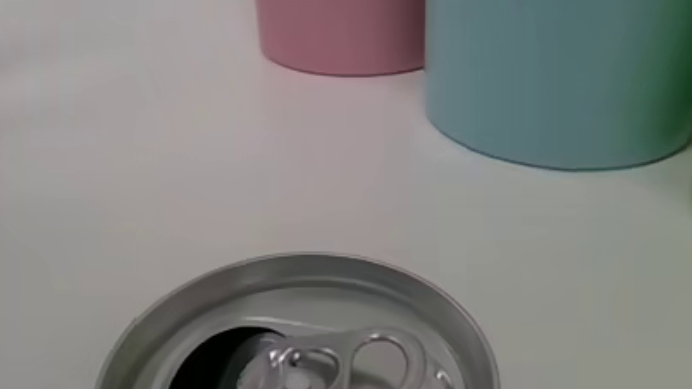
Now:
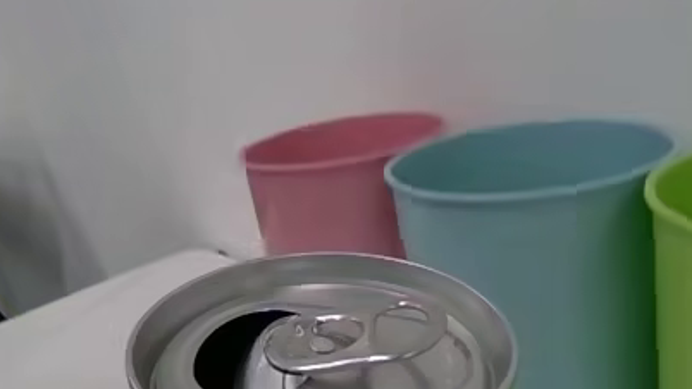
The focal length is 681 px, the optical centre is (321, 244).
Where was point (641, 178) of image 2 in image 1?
out of view
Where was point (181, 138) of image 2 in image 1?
out of view
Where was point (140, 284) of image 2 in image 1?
out of view
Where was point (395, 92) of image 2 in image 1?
out of view
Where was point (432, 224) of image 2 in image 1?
out of view
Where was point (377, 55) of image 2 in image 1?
out of view
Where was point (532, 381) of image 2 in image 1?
out of view
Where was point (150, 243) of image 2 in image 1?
out of view
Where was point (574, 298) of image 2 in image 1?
out of view
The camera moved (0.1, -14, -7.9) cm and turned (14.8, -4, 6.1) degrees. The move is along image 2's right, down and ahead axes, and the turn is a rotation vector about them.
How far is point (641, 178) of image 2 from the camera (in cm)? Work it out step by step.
In image 1: out of view, so can't triangulate
Estimated depth ≈ 32.3 cm
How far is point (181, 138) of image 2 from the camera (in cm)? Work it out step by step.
In image 1: out of view, so can't triangulate
Estimated depth ≈ 93.3 cm
